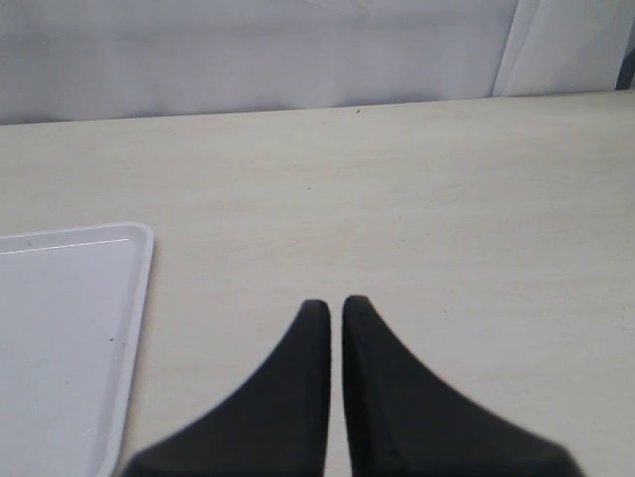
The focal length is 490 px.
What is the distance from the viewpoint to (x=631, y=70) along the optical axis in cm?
72.3

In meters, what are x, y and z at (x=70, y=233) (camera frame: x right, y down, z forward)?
(-0.230, -0.005, 0.461)

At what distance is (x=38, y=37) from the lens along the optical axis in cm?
64.6

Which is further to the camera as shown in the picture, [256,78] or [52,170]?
[256,78]

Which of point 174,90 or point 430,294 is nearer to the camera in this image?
point 430,294

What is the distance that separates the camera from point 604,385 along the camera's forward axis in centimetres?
33.2

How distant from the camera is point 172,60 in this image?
66.3cm

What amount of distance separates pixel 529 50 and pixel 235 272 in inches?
21.07

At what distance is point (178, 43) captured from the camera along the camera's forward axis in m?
0.648

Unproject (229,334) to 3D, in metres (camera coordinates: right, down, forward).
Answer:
(-0.066, 0.071, 0.370)

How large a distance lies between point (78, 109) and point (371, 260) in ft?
1.710

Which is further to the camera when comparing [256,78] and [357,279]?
[256,78]

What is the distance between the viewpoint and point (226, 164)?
0.577 metres

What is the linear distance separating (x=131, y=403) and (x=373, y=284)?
0.200 m

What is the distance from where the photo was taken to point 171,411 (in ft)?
1.048

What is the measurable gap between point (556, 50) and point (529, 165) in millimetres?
233

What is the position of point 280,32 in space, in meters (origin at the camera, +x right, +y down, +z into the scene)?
(-0.050, -0.274, 0.645)

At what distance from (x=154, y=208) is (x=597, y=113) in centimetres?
60.5

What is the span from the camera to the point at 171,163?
1.904 feet

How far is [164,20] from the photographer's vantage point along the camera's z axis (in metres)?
0.629

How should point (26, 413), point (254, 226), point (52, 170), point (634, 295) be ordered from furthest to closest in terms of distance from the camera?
point (52, 170) > point (254, 226) > point (634, 295) > point (26, 413)

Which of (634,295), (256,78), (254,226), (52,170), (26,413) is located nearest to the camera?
(26,413)

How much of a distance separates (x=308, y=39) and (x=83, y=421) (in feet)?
1.731
